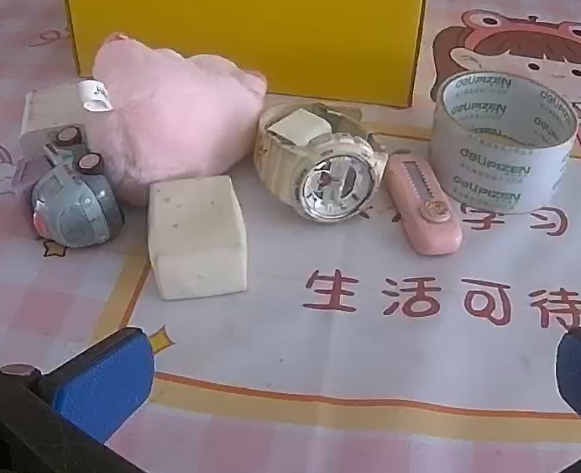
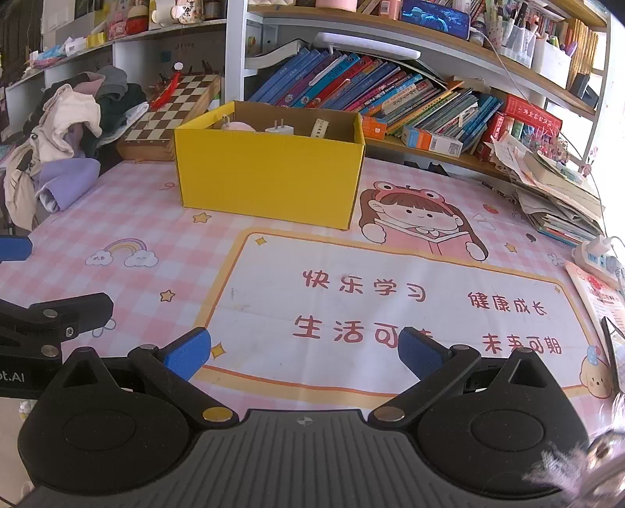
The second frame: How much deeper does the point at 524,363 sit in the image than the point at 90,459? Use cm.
Around 3.3 centimetres deeper.
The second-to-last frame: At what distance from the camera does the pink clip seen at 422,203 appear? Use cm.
That's 30.7 centimetres.
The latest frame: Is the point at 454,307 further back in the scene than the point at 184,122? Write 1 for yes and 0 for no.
0
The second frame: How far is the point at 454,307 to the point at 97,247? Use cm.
Around 43.7 centimetres.
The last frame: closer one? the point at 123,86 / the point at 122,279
The point at 122,279, it seems.
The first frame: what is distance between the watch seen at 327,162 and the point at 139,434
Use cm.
Roughly 15.0 centimetres in a straight line.
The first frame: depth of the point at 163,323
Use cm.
About 27.3 centimetres from the camera.
